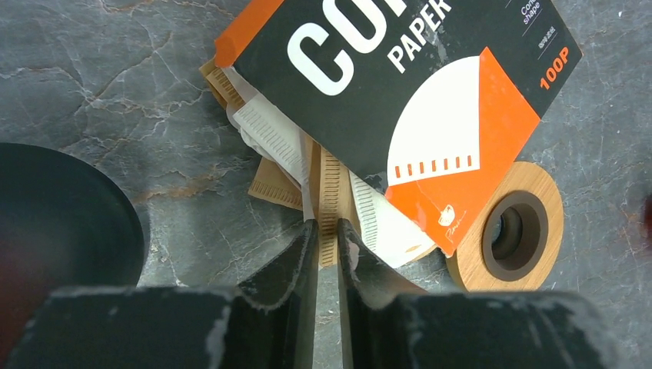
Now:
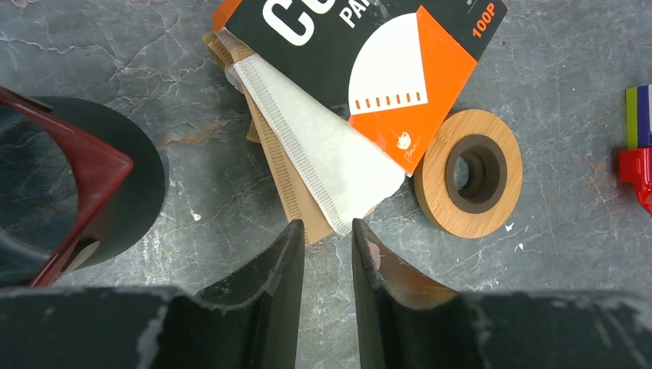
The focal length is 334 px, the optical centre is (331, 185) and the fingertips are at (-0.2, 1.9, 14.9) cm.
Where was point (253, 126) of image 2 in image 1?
[259, 179]
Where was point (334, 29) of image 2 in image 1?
[379, 74]
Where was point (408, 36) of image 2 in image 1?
[467, 86]
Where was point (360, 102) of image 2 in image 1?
[401, 169]
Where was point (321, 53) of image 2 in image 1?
[358, 106]
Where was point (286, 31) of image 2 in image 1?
[316, 75]
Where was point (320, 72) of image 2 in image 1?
[355, 131]
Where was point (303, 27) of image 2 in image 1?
[339, 70]
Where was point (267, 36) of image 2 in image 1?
[291, 82]
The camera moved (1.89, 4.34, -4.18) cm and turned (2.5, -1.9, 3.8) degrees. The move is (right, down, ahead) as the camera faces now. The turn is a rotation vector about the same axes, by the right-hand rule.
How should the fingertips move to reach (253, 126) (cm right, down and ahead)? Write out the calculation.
In image 1: (259, 179)
Lens distortion: small
With the camera's turn undone = (259, 179) rotated by (-2.5, 1.9, -3.8) degrees = (271, 198)
Shift in y = 198 - 126 = 72 px
Pixels from centre = 198 - 185 = 13 px
Depth = (focal length × move down - pixels from centre × move ahead) / shift = (334 × 4.34 - 13 × (-4.18)) / 72 = (1449.56 - (-54.34)) / 72 = 1503.9 / 72 = 20.9 cm
Right of the camera = (x - centre x) × depth / focal length = (253 - 331) × 20.9 / 334 = -4.9 cm
Down from the camera = (y - centre y) × depth / focal length = (126 - 185) × 20.9 / 334 = -3.7 cm
From the fingertips = (right, down, depth) - fingertips = (-4.9, -3.7, 20.9) - (-0.2, 1.9, 14.9) = (-4.7, -5.6, 6.0) cm
Between the fingers? no
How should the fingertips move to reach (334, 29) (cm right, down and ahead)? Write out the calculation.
In image 1: (379, 74)
Lens distortion: small
With the camera's turn undone = (379, 74) rotated by (-2.5, 1.9, -3.8) degrees = (383, 86)
Shift in y = 86 - 29 = 57 px
Pixels from centre = 86 - 185 = -99 px
Depth = (focal length × move down - pixels from centre × move ahead) / shift = (334 × 4.34 - (-99) × (-4.18)) / 57 = (1449.56 - 413.82) / 57 = 1035.74 / 57 = 18.2 cm
Right of the camera = (x - centre x) × depth / focal length = (334 - 331) × 18.2 / 334 = 0.2 cm
Down from the camera = (y - centre y) × depth / focal length = (29 - 185) × 18.2 / 334 = -8.5 cm
From the fingertips = (right, down, depth) - fingertips = (0.2, -8.5, 18.2) - (-0.2, 1.9, 14.9) = (0.4, -10.4, 3.3) cm
Between the fingers? no
